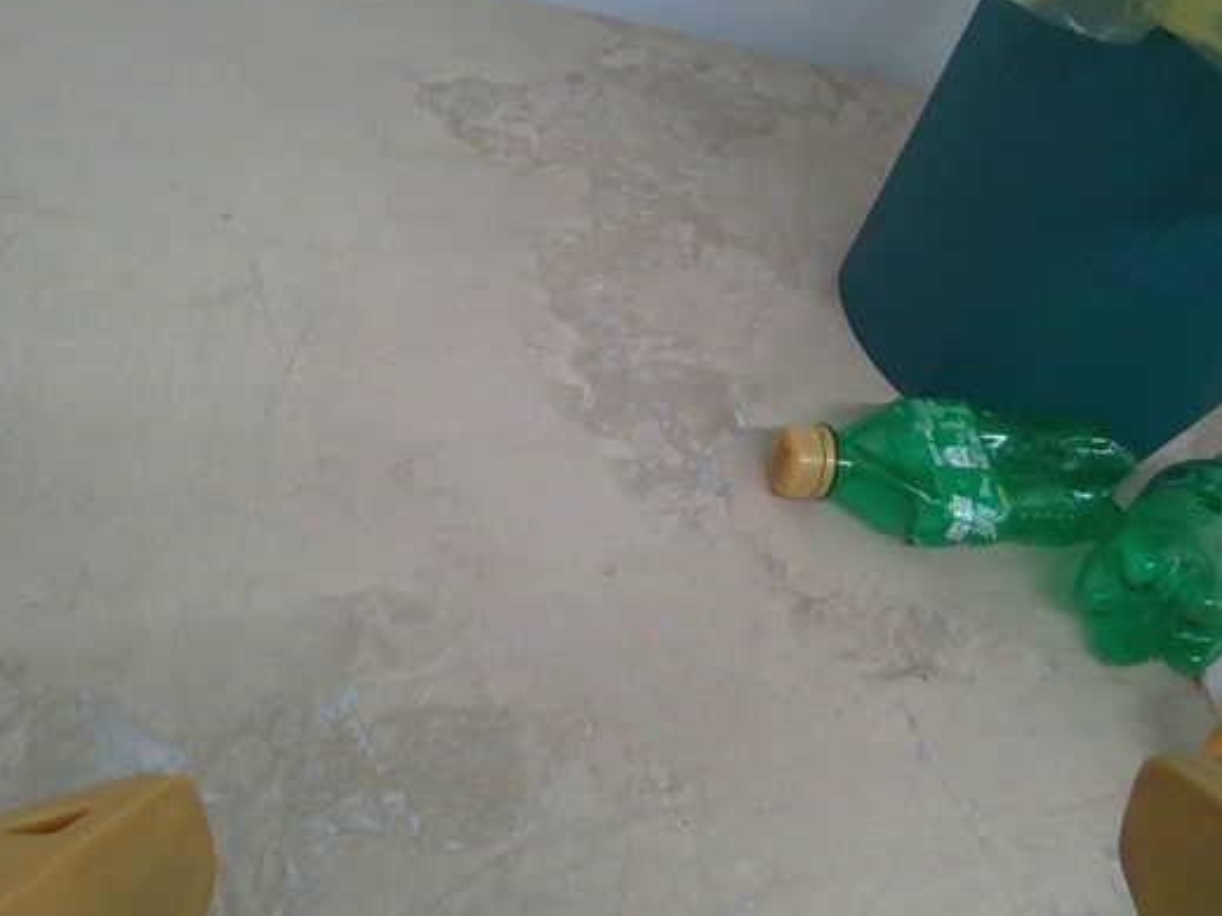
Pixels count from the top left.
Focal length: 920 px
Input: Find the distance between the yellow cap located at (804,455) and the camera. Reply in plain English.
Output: Looking through the camera, the yellow cap located at (804,455) is about 14.6 inches away.
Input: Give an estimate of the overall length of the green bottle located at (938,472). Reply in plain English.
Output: The real-world length of the green bottle located at (938,472) comes to approximately 6.1 inches.
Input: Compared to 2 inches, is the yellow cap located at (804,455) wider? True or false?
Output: false
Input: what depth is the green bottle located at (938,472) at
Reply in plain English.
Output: The green bottle located at (938,472) appears at a camera distance of 14.8 inches.
